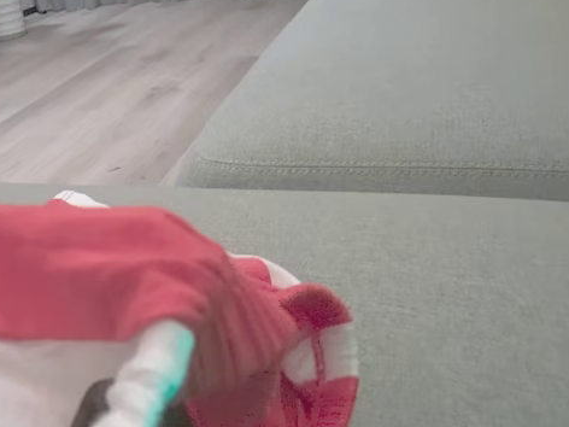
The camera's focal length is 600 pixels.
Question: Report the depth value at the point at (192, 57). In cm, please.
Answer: Maybe 249.9 cm.

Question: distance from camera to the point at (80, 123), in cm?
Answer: The depth is 184.4 cm.

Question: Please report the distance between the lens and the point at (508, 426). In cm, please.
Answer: Its depth is about 23.5 cm.

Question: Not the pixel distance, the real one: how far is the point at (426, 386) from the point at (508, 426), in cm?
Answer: Close to 3.2 cm.

